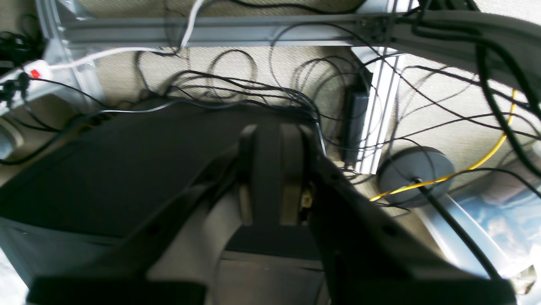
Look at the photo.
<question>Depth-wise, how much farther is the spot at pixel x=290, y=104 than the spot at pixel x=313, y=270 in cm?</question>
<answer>~38.6 cm</answer>
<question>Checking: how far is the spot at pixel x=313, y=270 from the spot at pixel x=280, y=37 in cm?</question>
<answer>~47.4 cm</answer>
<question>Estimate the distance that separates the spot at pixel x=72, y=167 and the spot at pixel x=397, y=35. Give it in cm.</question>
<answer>~59.0 cm</answer>
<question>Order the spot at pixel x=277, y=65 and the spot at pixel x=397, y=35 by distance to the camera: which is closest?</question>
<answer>the spot at pixel x=397, y=35</answer>
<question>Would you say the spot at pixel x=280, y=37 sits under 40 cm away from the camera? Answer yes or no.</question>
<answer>no</answer>
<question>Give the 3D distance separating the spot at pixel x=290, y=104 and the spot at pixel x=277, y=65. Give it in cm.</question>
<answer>~10.6 cm</answer>
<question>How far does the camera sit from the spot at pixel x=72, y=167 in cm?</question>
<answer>~34.9 cm</answer>
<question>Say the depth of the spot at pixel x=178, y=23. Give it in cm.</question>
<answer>~53.9 cm</answer>
